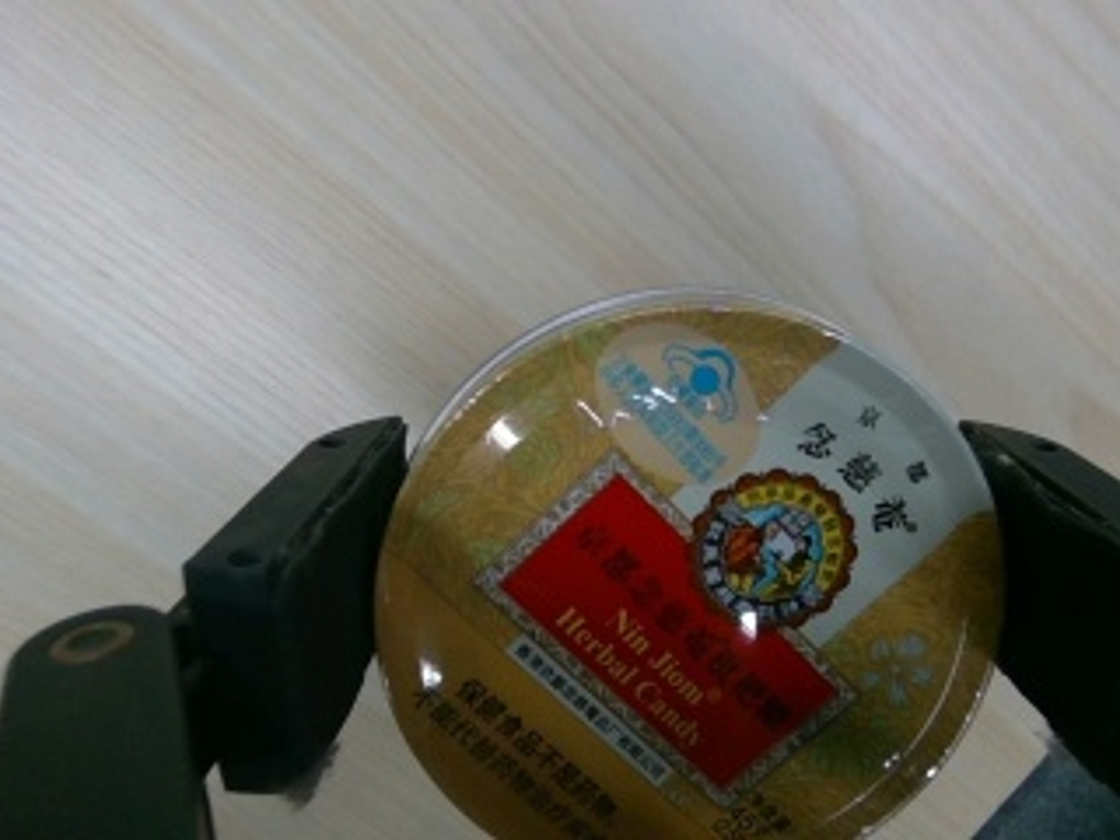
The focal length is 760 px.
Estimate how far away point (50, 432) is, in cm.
14.0
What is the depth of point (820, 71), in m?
0.147
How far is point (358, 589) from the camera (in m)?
0.078
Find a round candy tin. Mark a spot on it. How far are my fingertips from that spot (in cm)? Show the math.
Where the fingertips would meet: pixel (671, 463), depth ≈ 11.2 cm
Round candy tin: pixel (691, 586), depth ≈ 7.2 cm
Ahead = object depth - fingertip depth = 7.2 - 11.2 = -4.0 cm
Right of the fingertips ≈ -0.1 cm
Down from the fingertips ≈ 0.9 cm
Distance = √(ahead² + right² + down²) = √((-4.0)² + (-0.1)² + 0.9²) = 4.1 cm
